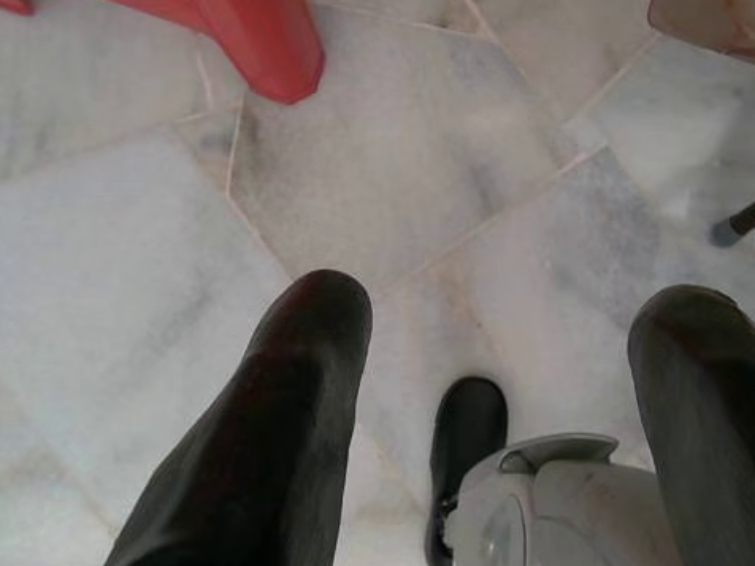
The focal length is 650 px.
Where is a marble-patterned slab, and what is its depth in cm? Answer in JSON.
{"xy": [424, 133], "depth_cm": 65.9}
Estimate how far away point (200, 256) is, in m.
0.65
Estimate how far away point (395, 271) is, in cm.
65.4
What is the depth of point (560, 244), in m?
0.66
